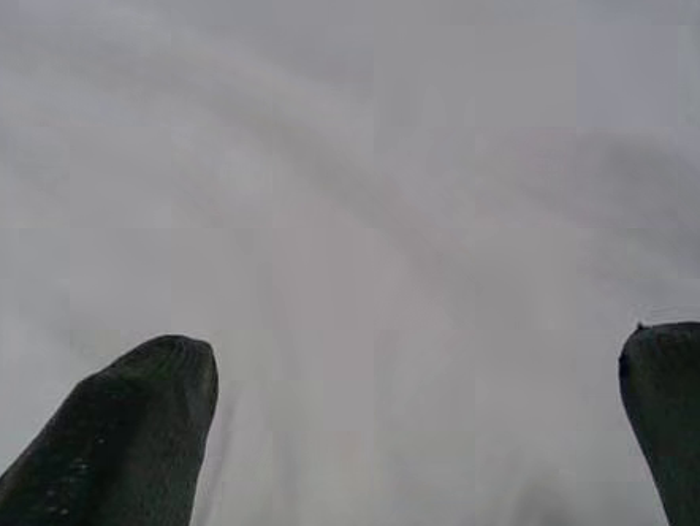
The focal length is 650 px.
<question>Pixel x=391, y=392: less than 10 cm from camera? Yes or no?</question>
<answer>no</answer>
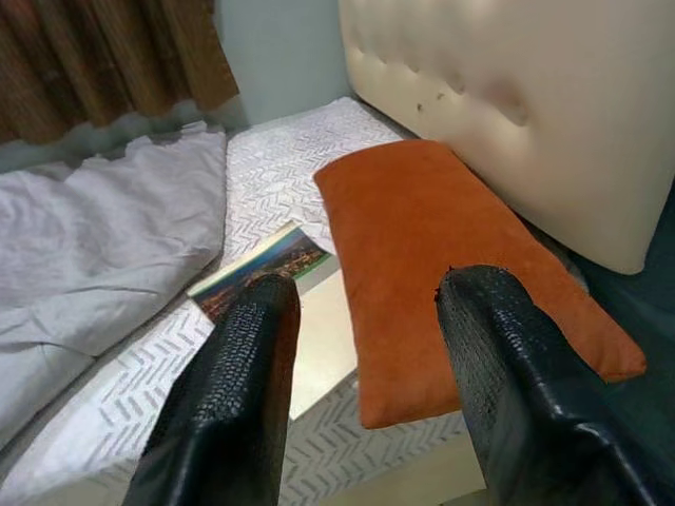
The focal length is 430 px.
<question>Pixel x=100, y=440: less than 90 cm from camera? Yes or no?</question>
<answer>yes</answer>
